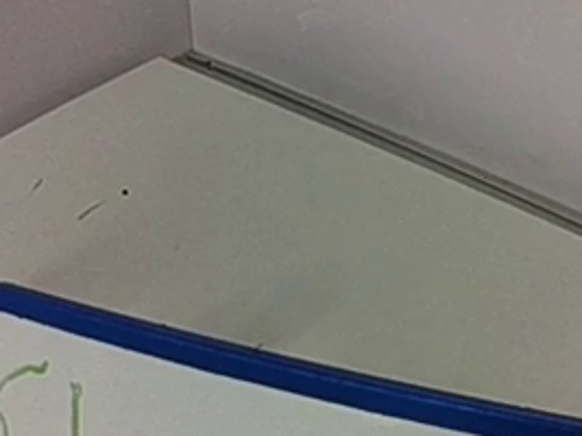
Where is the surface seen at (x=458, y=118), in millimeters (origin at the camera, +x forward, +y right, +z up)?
(558, 127, 76)

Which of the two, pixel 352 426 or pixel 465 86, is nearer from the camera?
pixel 352 426

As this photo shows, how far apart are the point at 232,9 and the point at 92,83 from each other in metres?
0.146

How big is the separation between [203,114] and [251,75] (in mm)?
91

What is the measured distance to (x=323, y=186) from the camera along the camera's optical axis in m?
0.539

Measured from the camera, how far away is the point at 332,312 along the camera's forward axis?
43.9 centimetres

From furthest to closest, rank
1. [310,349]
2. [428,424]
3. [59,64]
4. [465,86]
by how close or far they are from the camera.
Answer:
[59,64] → [465,86] → [310,349] → [428,424]

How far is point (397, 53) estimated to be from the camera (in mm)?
570

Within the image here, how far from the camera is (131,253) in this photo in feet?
1.603

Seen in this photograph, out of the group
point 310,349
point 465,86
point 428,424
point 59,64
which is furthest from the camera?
point 59,64

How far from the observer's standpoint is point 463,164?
1.863 feet

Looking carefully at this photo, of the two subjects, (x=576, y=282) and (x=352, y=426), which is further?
(x=576, y=282)

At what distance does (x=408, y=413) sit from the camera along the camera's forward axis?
0.136 meters

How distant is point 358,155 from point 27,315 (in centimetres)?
42.2

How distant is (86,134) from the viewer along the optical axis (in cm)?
61.3

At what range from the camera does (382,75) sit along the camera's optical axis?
592mm

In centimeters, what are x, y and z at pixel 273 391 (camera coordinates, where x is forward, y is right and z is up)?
(14.5, -0.4, -3.4)

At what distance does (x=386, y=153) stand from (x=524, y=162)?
104mm

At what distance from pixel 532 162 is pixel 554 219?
1.88 inches

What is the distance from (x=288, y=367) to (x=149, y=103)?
20.99 inches

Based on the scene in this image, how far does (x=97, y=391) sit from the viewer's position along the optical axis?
0.159 metres

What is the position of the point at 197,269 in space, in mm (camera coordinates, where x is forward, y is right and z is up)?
(474, -60, -32)
